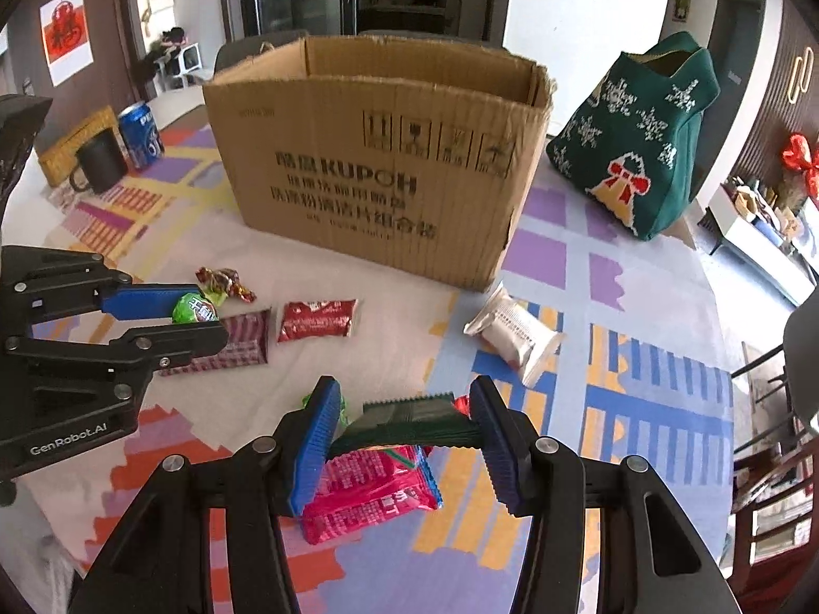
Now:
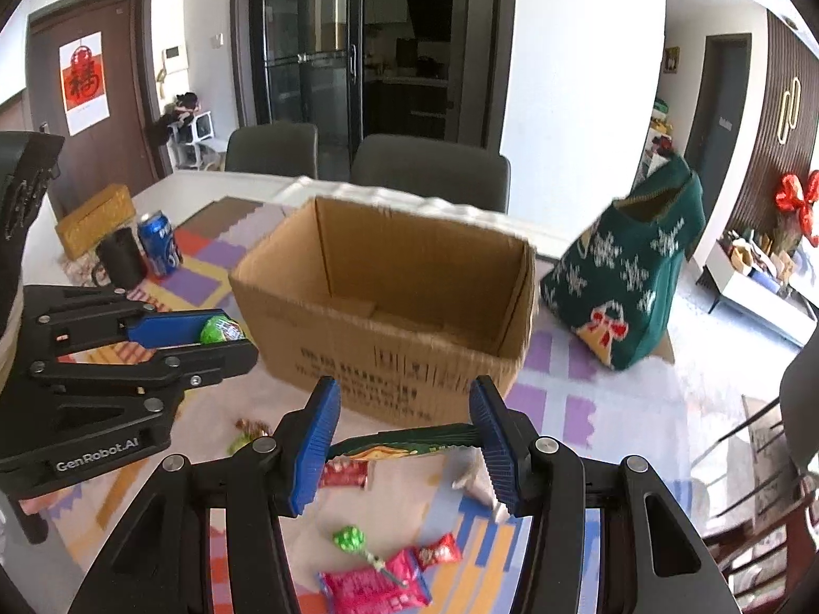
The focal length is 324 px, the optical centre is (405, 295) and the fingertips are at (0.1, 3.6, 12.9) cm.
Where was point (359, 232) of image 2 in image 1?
[352, 60]
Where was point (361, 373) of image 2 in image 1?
[346, 168]
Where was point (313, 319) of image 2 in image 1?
[291, 94]
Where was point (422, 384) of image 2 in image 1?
[423, 162]
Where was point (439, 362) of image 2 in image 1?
[445, 111]
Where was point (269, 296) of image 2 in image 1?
[244, 87]
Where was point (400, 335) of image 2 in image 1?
[396, 82]
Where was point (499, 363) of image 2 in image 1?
[521, 107]
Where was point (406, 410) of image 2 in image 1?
[402, 224]
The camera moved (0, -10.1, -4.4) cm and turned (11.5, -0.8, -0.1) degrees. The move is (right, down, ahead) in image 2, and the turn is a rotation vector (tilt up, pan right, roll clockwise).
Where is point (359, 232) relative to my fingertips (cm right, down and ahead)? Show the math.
In image 1: (352, 60)
Lens distortion: too large to triangulate
Depth by eye ≈ 34.2 cm
Right of the camera ≈ -4.9 cm
Down from the camera ≈ -6.9 cm
From the fingertips = (right, down, depth) − fingertips = (-4.9, -6.9, 34.2) − (0.1, 3.6, 12.9) = (-5.0, -10.5, 21.3) cm
Between the fingers? no
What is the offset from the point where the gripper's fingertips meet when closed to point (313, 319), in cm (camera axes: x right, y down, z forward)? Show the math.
In image 1: (291, 94)
Lens distortion: too large to triangulate
Depth by eye ≈ 22.0 cm
Right of the camera ≈ -6.4 cm
Down from the camera ≈ 1.6 cm
From the fingertips = (right, down, depth) − fingertips = (-6.4, 1.6, 22.0) − (0.1, 3.6, 12.9) = (-6.5, -2.0, 9.1) cm
Between the fingers? no
